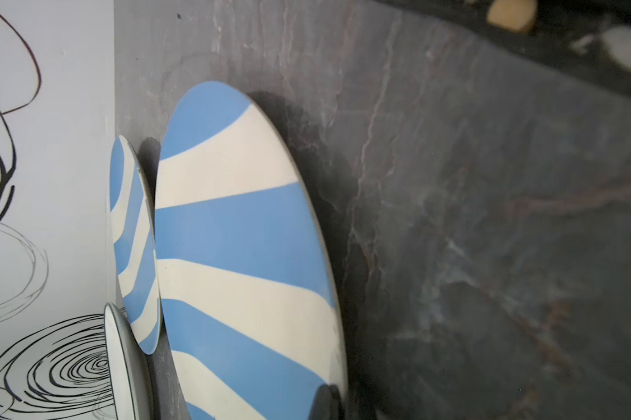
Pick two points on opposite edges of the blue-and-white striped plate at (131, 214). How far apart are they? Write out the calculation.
Actual size ≈ 19.8 cm
Edges: (125, 138), (141, 348)
Apparent size = √((141 - 125)² + (348 - 138)²) = 211 px
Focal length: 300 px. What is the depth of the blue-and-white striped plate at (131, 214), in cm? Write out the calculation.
Distance = focal length × actual size / apparent size = 300 × 19.8 / 211 = 28.2 cm
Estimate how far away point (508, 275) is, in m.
0.066
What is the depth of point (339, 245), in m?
0.103
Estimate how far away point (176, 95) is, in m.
0.200
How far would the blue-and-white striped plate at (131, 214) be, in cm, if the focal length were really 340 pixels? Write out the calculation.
Distance = focal length × actual size / apparent size = 340 × 19.8 / 211 = 31.9 cm
